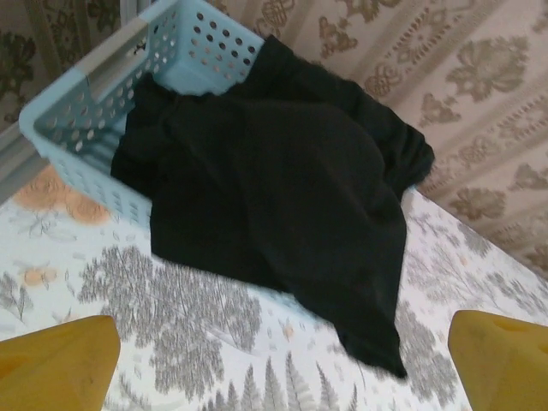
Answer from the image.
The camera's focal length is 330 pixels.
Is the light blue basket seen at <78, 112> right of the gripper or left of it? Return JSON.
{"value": "left"}

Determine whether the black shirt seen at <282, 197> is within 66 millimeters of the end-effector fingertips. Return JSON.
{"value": false}

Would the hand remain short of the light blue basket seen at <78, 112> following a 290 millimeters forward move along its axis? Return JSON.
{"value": false}

